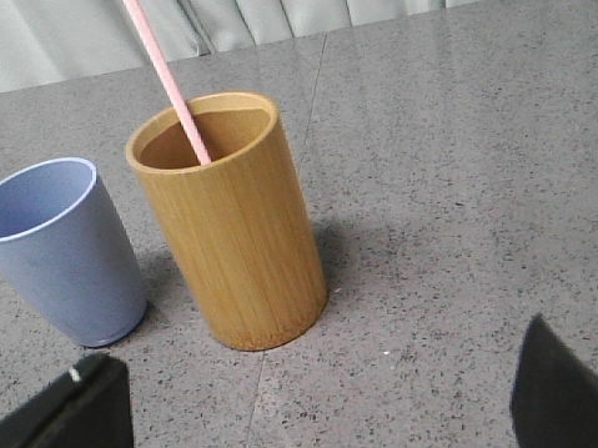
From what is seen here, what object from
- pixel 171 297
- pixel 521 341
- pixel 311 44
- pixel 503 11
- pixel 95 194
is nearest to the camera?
pixel 521 341

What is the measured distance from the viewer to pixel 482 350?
32.9 centimetres

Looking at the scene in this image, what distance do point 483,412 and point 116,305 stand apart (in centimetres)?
22.4

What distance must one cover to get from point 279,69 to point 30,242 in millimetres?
412

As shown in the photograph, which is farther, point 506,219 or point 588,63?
point 588,63

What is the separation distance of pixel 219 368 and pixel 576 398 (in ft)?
0.964

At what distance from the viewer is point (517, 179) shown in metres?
0.435

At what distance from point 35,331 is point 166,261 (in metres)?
0.100

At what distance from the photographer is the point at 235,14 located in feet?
2.404

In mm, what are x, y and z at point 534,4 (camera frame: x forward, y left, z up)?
(652, -249, 232)

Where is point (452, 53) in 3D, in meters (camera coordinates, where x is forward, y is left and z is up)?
(0.612, -0.153, 0.170)

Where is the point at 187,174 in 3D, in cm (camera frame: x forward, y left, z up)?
(29.0, 5.2, 2.4)

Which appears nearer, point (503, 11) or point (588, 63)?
point (588, 63)

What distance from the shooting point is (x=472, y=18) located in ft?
2.179

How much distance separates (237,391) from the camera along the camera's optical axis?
13.68 inches

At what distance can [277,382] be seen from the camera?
345 millimetres

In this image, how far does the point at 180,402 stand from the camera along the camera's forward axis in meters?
0.352

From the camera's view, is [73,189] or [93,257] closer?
[93,257]

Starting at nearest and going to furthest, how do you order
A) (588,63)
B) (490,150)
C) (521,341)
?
(521,341)
(490,150)
(588,63)

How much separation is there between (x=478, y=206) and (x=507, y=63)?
213 mm

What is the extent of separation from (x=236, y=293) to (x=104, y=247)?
0.287 feet

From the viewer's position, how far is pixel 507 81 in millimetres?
544

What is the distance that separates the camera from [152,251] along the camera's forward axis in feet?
1.551
